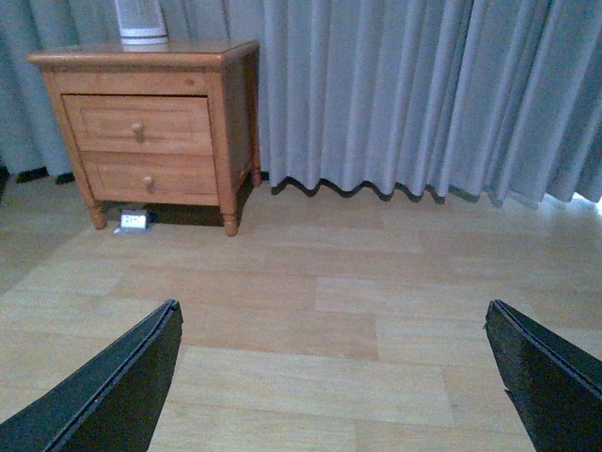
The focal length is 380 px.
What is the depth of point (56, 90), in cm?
90.9
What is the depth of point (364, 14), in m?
0.990
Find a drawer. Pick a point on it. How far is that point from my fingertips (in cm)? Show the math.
Where the fingertips would meet: at (330, 314), depth ≈ 10.0 cm
Drawer: at (143, 124), depth ≈ 92.8 cm
Ahead = object depth - fingertip depth = 92.8 - 10.0 = 82.8 cm
Right of the fingertips ≈ -40.1 cm
Down from the fingertips ≈ -28.6 cm
Distance = √(ahead² + right² + down²) = √(82.8² + (-40.1)² + (-28.6)²) = 96.3 cm
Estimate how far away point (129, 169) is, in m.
0.999
